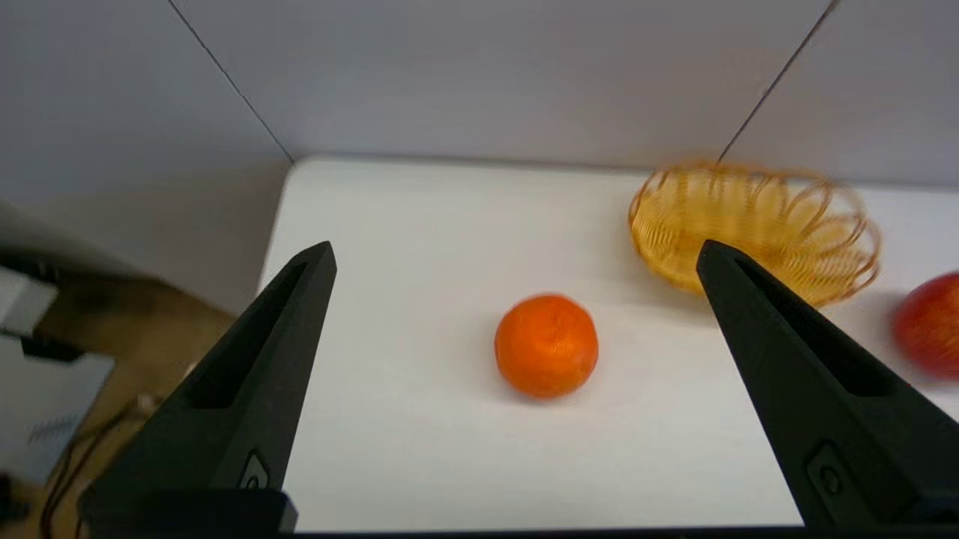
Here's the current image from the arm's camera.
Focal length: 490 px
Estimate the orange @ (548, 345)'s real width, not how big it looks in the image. Around 7.1 cm across.
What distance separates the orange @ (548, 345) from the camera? Roughly 32.5 cm from the viewpoint.
